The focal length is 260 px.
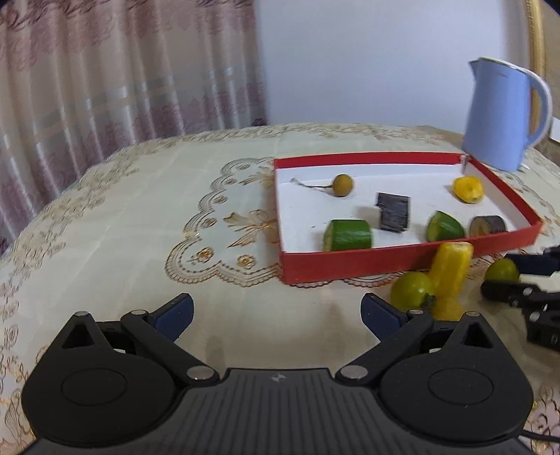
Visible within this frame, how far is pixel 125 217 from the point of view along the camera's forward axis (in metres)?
0.318

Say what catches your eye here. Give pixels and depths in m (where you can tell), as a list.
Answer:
- blue jug [497, 116]
- red tray [350, 268]: 0.199 m

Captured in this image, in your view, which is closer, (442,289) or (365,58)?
(442,289)

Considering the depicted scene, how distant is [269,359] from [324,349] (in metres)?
0.037

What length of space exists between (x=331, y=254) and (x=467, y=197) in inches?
9.25

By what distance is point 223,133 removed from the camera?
0.591m

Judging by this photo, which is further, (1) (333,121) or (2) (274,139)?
(1) (333,121)

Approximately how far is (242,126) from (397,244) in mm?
1191

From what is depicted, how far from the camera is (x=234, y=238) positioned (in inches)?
10.37

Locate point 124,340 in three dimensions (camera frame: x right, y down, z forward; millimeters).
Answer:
(-59, 41, 81)

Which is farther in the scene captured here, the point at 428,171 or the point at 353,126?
the point at 353,126

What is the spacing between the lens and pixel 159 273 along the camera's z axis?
0.229 meters

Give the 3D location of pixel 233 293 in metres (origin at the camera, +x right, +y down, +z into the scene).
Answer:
(-0.036, 0.049, 0.206)

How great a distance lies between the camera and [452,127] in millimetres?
971

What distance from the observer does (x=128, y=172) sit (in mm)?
456

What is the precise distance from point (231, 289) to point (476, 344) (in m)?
0.180

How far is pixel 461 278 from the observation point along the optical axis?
0.165m

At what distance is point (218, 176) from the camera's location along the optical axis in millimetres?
391
